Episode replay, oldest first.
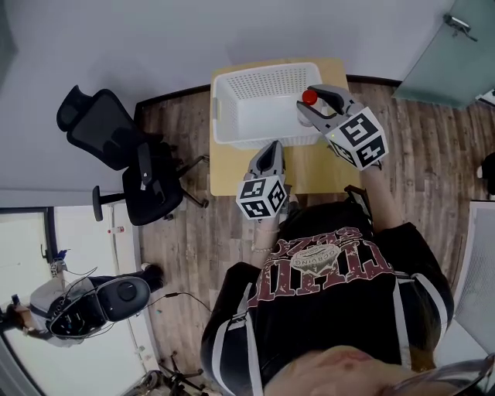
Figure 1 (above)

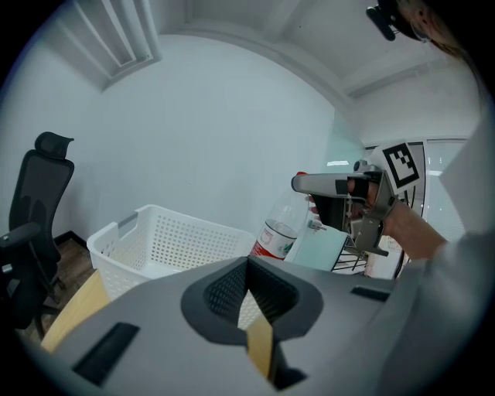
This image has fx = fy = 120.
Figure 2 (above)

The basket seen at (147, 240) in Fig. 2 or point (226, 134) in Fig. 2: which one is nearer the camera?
the basket seen at (147, 240) in Fig. 2
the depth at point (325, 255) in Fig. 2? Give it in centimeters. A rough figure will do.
Maybe 126 cm.
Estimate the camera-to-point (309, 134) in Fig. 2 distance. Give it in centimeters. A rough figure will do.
Point (309, 134) in Fig. 2 sits about 103 cm away.
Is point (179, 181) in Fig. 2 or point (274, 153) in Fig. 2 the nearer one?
Should be point (179, 181) in Fig. 2.
